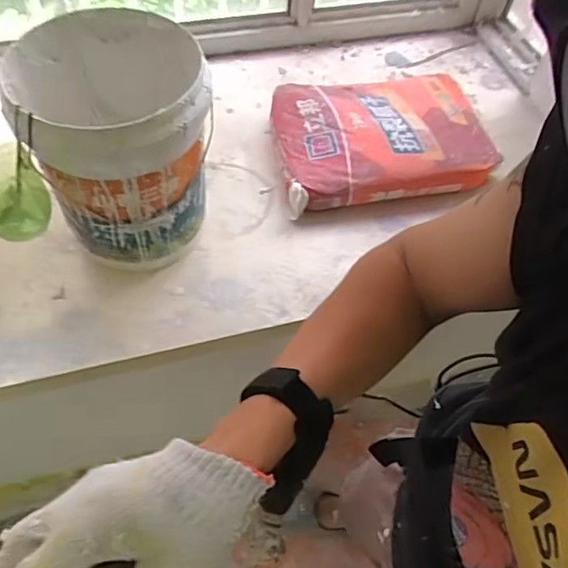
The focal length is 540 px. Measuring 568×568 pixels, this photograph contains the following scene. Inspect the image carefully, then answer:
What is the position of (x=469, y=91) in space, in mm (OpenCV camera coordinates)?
(485, -504, 1417)

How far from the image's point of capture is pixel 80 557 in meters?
0.267

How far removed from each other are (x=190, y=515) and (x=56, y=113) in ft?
2.865

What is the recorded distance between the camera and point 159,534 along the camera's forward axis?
280 millimetres

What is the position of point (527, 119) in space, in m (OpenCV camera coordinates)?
(0.597, -0.405, 1.329)

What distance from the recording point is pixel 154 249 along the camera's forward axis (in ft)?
3.208

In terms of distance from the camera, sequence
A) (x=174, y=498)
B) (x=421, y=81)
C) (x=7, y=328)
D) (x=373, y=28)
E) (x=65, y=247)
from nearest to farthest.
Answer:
(x=174, y=498) < (x=7, y=328) < (x=65, y=247) < (x=421, y=81) < (x=373, y=28)

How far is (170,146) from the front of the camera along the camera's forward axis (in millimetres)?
785

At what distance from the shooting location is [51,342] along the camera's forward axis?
940 millimetres

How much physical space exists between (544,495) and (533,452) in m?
0.026

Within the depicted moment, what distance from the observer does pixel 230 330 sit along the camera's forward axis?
0.955 m

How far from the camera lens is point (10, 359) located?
90.6 cm

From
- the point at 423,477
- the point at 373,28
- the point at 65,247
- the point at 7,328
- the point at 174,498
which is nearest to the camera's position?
the point at 174,498

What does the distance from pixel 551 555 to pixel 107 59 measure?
94.1 centimetres

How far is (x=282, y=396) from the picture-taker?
1.139 feet

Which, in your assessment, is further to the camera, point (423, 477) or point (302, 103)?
point (302, 103)

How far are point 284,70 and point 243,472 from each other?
1.289m

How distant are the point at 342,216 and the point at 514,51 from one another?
2.690 ft

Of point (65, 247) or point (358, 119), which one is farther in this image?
point (358, 119)

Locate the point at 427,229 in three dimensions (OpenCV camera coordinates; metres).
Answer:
(0.111, -0.043, 0.420)

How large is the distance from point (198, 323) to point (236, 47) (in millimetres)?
859

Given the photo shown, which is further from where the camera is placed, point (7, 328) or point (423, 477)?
point (7, 328)

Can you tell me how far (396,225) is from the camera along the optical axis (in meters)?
1.141
